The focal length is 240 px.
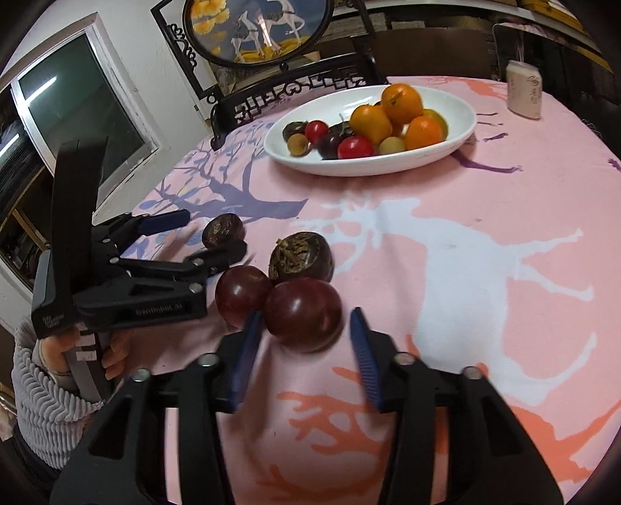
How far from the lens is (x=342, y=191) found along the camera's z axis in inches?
8.04

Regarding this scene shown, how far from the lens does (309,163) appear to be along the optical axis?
18.7cm

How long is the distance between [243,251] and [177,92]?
1.45 meters

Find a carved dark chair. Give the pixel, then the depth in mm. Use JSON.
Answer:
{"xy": [293, 89], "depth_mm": 423}

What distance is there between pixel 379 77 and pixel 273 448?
1.754 ft

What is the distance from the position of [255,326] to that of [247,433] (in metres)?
0.06

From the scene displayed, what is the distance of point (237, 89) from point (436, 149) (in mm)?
1525

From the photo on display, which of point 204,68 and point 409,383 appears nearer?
point 409,383

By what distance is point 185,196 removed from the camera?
339 mm

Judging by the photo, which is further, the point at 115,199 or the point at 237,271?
the point at 115,199

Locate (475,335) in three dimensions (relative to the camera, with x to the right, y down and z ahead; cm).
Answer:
(8.7, 4.3, 9.6)

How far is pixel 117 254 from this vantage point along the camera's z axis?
0.398ft

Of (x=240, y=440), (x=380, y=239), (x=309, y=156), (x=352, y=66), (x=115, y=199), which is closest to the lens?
(x=240, y=440)

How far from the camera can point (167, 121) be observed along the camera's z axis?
3.435 feet

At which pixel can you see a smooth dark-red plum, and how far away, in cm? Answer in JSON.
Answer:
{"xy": [304, 315], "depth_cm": 10.8}

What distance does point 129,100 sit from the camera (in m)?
0.83

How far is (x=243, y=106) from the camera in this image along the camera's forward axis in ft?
1.49

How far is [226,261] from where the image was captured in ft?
0.51

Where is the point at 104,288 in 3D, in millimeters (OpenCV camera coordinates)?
(-106, 18, 90)
